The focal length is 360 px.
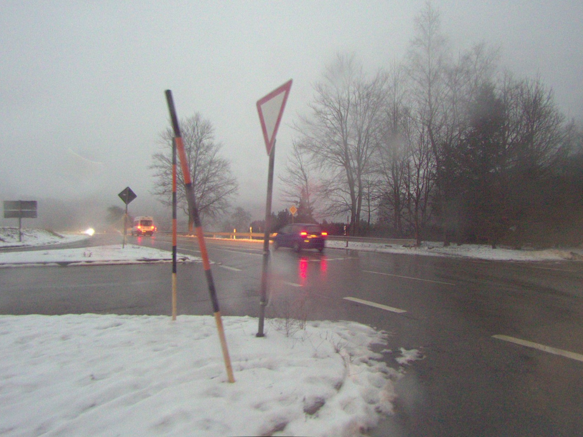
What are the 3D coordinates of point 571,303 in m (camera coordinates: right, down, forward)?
(5.36, 1.57, 7.17)

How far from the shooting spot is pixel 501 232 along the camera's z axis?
25007 mm

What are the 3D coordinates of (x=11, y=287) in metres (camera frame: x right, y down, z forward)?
(-5.51, 1.30, 6.76)

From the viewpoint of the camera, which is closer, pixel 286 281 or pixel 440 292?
pixel 440 292

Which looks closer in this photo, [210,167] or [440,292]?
[440,292]

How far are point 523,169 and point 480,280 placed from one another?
1554 centimetres

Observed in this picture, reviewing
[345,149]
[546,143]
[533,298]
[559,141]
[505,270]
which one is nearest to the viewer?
[533,298]

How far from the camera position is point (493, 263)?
13.9m

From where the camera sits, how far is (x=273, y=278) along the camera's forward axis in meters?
9.32

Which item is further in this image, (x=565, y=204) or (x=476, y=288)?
(x=565, y=204)

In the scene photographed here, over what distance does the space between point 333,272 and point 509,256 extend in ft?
36.3

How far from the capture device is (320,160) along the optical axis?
1226 inches

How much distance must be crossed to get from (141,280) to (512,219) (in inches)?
935

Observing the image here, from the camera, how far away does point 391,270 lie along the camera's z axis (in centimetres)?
1119

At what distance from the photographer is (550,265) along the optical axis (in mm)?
13830

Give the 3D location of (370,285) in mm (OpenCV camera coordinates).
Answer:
(1845, 1520, 8548)

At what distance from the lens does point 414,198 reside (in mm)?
25183

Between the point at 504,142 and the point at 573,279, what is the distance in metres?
16.4

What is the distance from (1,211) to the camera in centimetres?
2665

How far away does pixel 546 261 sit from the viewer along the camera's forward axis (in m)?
15.4

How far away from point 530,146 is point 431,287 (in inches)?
743

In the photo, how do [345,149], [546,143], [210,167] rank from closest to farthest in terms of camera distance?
[546,143]
[345,149]
[210,167]

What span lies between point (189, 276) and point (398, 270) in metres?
6.22
